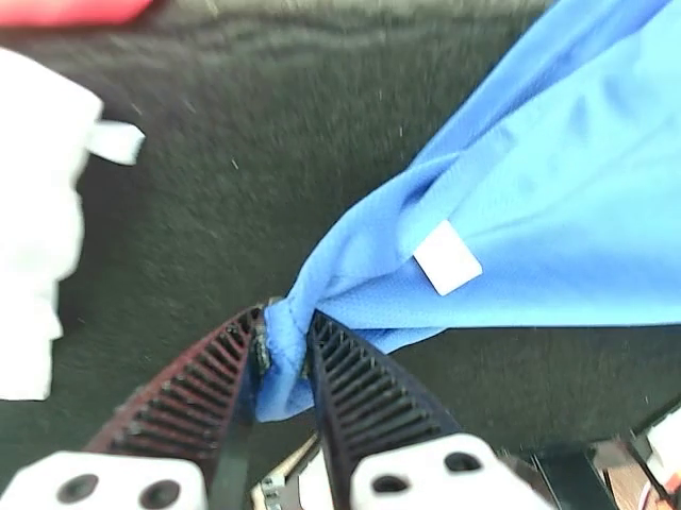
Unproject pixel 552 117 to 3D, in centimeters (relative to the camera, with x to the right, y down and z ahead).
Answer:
(7.0, -4.1, 15.3)

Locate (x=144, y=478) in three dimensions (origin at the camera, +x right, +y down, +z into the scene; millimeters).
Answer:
(-27, 34, 71)

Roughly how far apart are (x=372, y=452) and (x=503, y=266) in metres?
0.108

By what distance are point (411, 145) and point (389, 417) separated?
11.4 centimetres

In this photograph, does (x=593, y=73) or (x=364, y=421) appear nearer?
(x=364, y=421)

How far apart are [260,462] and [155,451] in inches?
8.08

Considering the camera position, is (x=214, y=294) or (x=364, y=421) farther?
(x=214, y=294)

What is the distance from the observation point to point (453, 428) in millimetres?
86

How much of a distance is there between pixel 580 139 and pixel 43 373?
0.748ft

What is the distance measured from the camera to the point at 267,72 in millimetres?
161

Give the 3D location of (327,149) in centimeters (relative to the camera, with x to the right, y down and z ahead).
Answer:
(-0.1, -3.6, 17.7)

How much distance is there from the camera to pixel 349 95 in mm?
167

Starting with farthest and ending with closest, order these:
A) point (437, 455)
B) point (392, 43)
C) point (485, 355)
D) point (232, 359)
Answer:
1. point (485, 355)
2. point (392, 43)
3. point (232, 359)
4. point (437, 455)

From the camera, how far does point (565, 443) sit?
0.939 ft

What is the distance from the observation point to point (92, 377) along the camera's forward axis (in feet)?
0.754

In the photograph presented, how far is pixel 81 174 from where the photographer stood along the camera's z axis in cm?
17.6

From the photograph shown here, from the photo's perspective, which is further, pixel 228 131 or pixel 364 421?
pixel 228 131

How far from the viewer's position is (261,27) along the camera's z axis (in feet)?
0.503

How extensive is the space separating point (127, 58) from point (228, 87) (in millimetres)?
32

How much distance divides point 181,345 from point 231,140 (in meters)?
0.103

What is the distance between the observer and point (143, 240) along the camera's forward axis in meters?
0.193

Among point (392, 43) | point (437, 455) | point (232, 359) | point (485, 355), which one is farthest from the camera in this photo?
point (485, 355)

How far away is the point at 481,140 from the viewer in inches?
5.96
